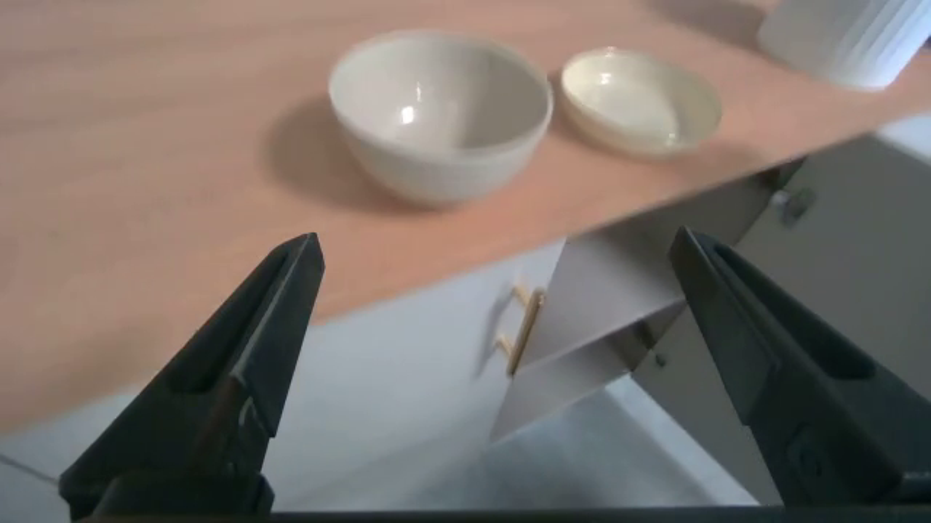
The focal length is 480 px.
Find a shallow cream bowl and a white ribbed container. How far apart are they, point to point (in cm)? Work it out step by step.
Shallow cream bowl: pixel (639, 99), depth ≈ 46.3 cm
White ribbed container: pixel (853, 34), depth ≈ 53.5 cm
Difference across the image ≈ 28.9 cm
Depth difference = 53.5 − 46.3 = 7.2 cm
Distance = √(difference across the image² + depth difference²) = √(28.9² + 7.2²) = 29.8 cm
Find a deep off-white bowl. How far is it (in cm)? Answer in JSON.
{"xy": [441, 111], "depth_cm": 37.0}
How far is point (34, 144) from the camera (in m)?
0.318
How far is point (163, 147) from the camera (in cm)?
33.4
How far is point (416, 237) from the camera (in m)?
0.318
